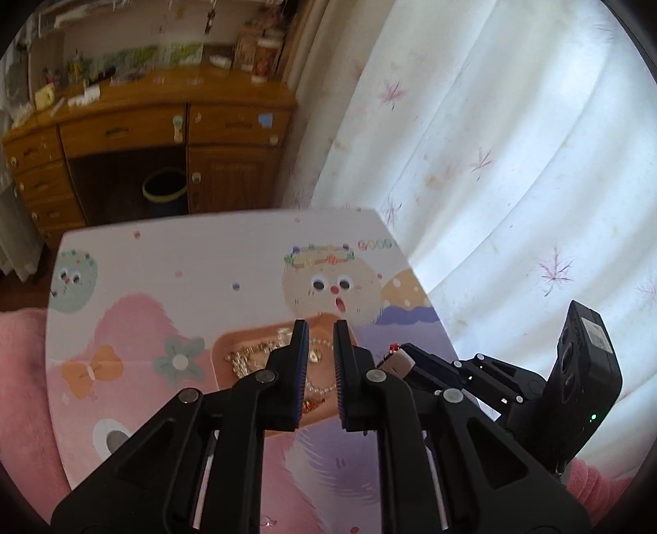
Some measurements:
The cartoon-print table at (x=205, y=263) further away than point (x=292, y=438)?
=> yes
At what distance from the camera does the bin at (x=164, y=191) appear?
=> approximately 998 millimetres
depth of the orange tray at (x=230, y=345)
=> approximately 297 millimetres
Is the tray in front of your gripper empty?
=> No, there is jewelry in it.
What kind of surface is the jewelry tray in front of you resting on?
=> A cartoon-print tabletop
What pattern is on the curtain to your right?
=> It has scattered pinkish starburst or flower-like shapes on white fabric.
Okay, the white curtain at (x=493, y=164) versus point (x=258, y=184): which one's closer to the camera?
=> the white curtain at (x=493, y=164)
